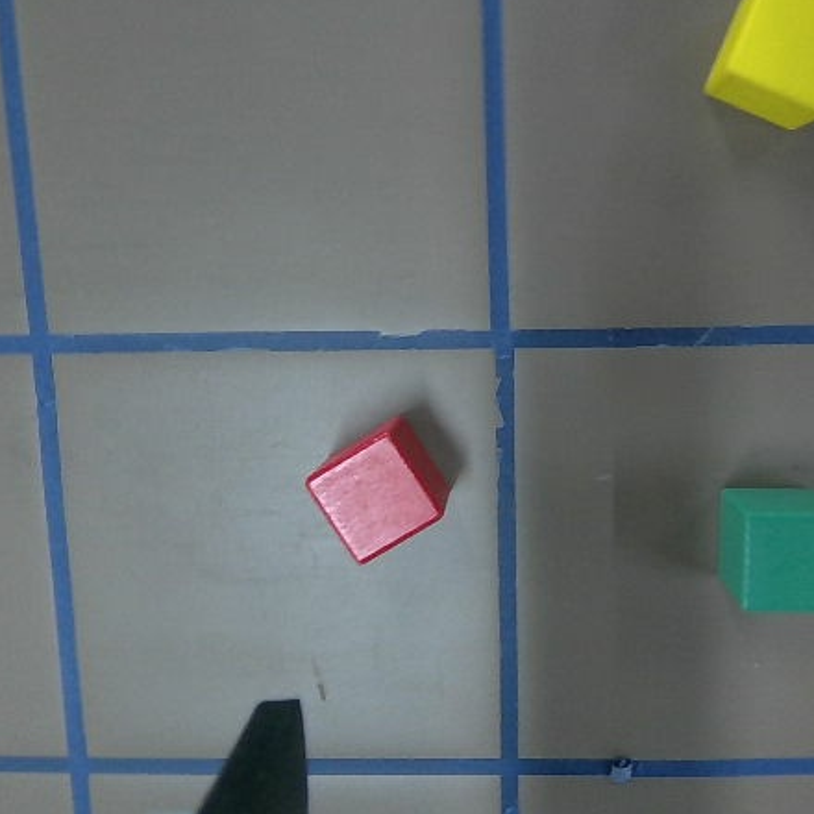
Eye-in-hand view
How far must I translate sideways so my jaws align with the red block at (380,491)?
0.067 m to the left
From the fingertips, how far forward (along the gripper axis) is the red block at (380,491)?
0.241 m
